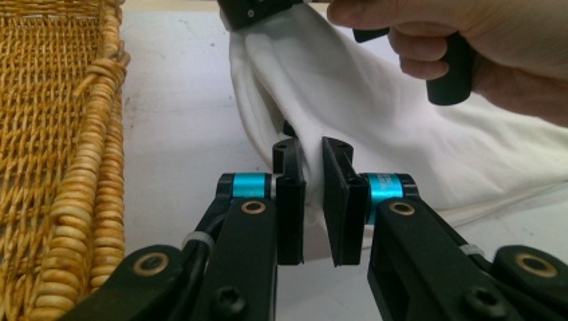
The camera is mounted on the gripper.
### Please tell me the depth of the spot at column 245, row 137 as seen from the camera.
Roughly 23.7 cm.

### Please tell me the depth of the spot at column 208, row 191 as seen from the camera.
Roughly 19.7 cm.

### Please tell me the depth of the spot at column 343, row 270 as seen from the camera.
Roughly 17.3 cm.

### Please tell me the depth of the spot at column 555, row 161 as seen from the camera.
Roughly 26.5 cm.

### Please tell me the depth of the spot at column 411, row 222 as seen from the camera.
Roughly 6.7 cm.

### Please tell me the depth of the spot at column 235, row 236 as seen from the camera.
Roughly 6.3 cm.

